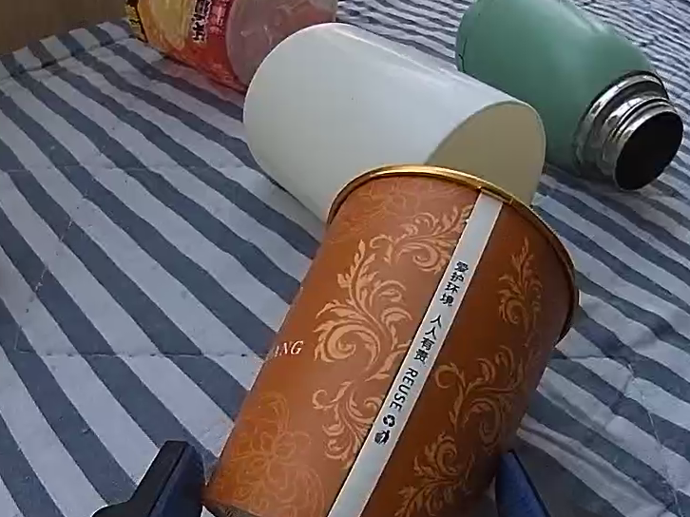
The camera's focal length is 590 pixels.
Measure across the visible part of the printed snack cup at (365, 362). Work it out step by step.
Physical size: about 5.2 cm
Edges: (282, 324), (514, 432)
Size in the image = sqrt((514 - 282)^2 + (432 - 324)^2) = 256 px
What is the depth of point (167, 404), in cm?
16.0
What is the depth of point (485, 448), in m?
0.110
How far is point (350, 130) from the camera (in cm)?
17.0
